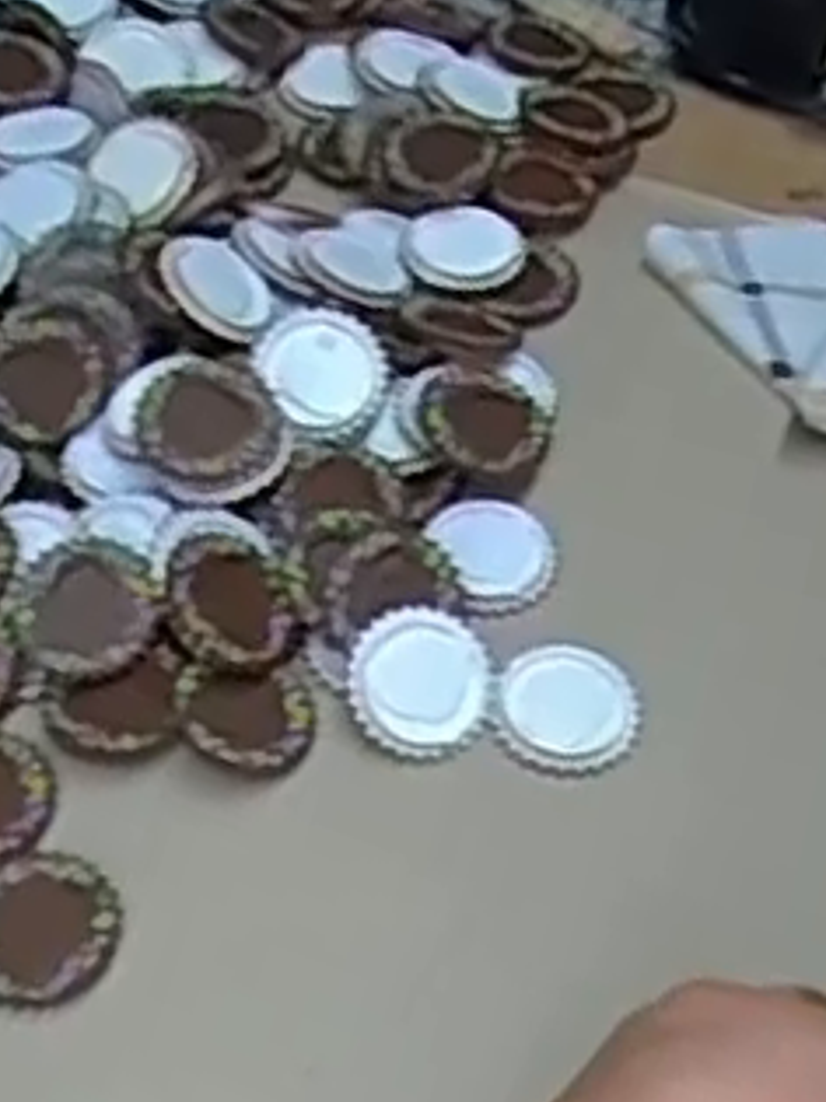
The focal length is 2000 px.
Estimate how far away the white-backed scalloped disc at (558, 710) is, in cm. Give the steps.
Edge pixels: (493, 710), (641, 710)
Real span ≈ 2.8 cm
Span in pixels = 641 − 493 = 148 px
Distance from the camera = focal length × real span ÷ span in pixels = 2000 × 2.8 ÷ 148 = 37.8 cm
